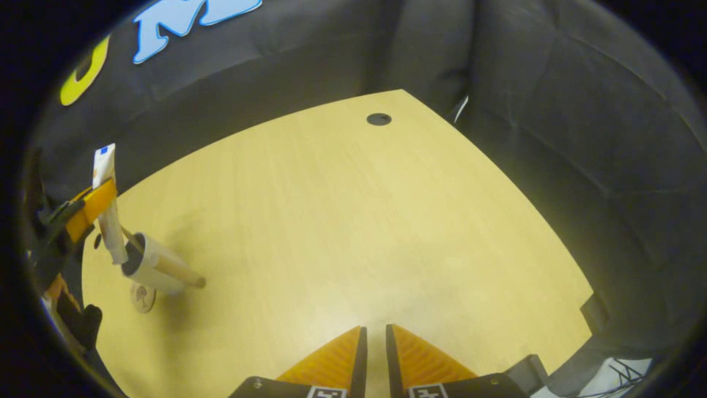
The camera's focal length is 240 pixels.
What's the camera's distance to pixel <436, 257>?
289 millimetres
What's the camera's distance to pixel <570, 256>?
255 millimetres
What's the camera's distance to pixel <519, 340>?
194 millimetres
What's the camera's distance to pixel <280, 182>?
409 millimetres
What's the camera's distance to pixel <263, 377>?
197 millimetres
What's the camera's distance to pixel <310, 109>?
573 millimetres
